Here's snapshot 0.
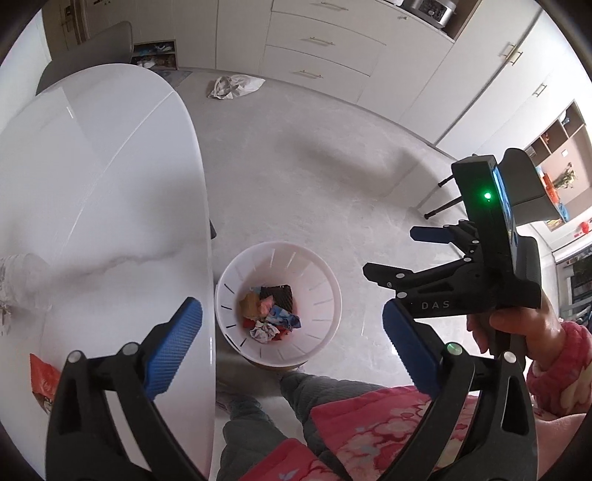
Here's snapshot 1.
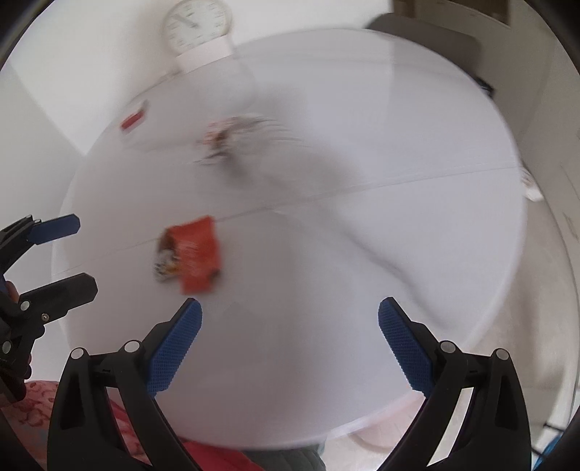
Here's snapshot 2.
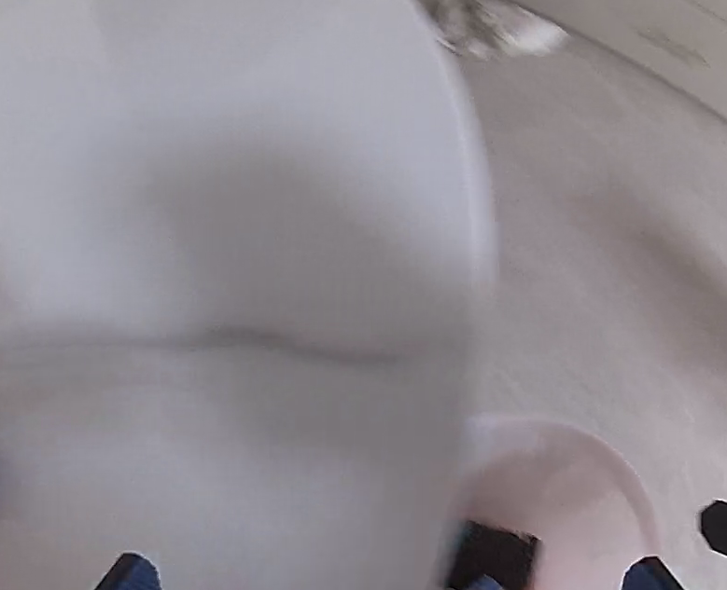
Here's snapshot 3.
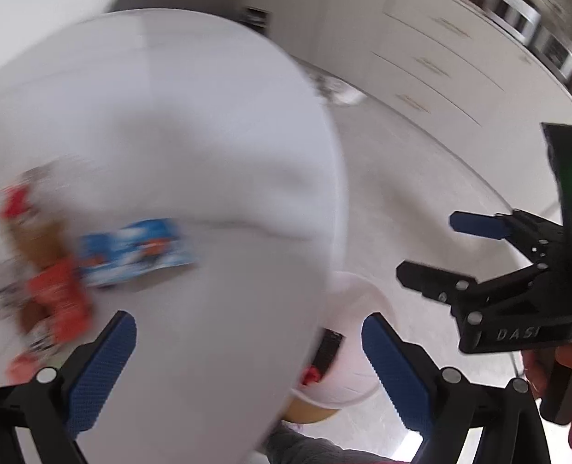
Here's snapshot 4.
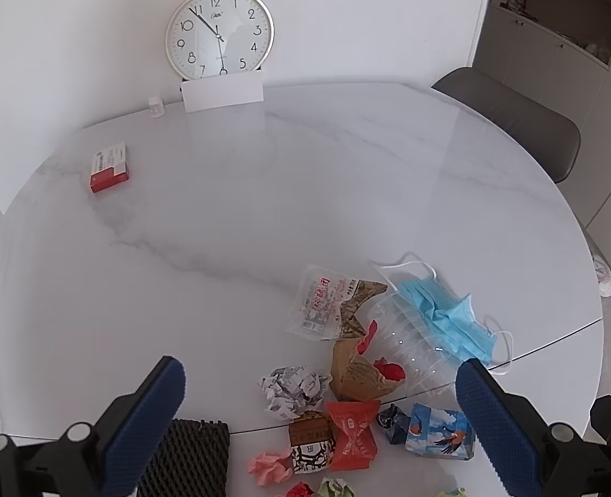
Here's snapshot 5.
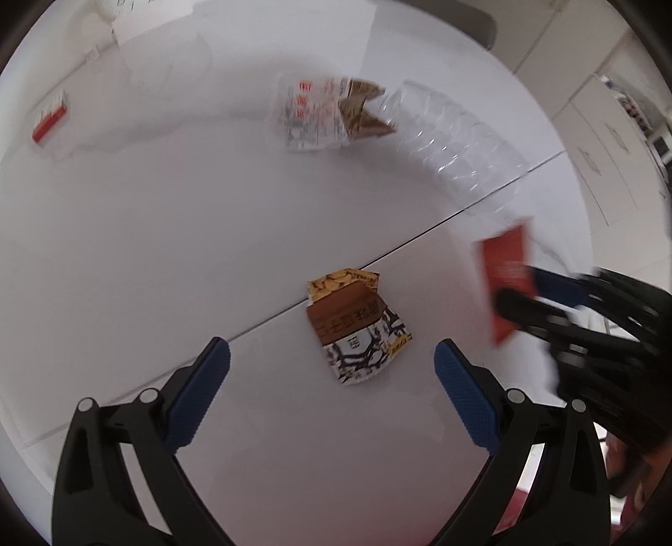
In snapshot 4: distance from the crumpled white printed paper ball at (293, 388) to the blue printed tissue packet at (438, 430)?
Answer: Close to 0.147 meters.
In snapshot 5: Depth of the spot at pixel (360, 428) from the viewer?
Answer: Around 0.135 meters.
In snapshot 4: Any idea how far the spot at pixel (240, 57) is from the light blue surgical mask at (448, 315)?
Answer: Somewhere around 0.665 meters.
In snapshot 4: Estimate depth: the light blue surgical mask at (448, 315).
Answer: Depth: 0.346 meters.
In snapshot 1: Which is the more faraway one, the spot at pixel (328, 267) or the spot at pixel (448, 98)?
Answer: I'd go with the spot at pixel (448, 98).
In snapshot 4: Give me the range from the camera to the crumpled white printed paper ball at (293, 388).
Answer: Estimated at 0.309 meters.
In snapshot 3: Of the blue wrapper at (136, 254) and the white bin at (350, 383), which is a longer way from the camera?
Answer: I think the white bin.
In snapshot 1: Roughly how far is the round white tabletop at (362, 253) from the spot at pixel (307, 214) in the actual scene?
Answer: About 0.066 meters.
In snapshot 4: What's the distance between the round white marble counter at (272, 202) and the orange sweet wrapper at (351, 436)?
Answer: 0.350 meters or so.
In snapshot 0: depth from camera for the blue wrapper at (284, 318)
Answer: It's 0.586 meters away.
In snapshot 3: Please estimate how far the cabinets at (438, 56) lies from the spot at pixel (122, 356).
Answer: Roughly 1.795 meters.
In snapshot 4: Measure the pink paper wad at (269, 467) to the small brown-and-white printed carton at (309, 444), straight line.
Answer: I'd say 0.045 meters.
